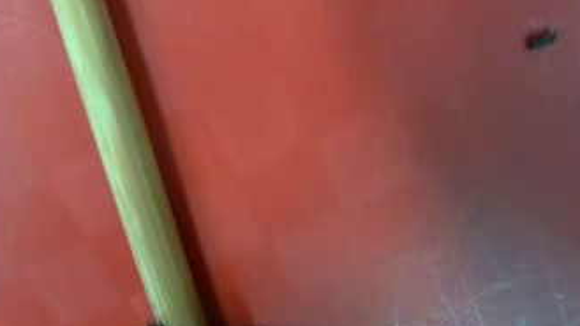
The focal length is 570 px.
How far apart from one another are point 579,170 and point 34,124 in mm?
81

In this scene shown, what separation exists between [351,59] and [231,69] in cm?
1.7

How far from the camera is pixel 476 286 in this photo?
9.8 centimetres

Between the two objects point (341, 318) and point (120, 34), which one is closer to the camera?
point (120, 34)

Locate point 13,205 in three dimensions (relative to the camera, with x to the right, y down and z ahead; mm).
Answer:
(-42, 6, 82)

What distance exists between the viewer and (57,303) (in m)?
0.09

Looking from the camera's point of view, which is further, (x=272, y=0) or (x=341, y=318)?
(x=341, y=318)

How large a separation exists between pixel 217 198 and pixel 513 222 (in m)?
0.05

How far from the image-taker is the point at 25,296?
0.09 meters

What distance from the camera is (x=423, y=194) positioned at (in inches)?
3.56

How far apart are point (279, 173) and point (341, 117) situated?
0.040 ft

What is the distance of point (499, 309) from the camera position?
0.329 feet

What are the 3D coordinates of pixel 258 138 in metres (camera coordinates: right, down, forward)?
(-0.005, -0.004, 0.083)

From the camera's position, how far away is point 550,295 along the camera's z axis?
0.10m

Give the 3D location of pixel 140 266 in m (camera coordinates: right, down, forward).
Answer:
(-0.023, 0.016, 0.086)

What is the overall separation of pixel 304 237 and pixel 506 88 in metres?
0.04

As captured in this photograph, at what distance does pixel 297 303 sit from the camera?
9.5cm

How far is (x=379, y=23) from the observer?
0.08m

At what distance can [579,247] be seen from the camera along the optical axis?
3.85 inches

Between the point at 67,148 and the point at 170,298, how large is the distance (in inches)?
1.09
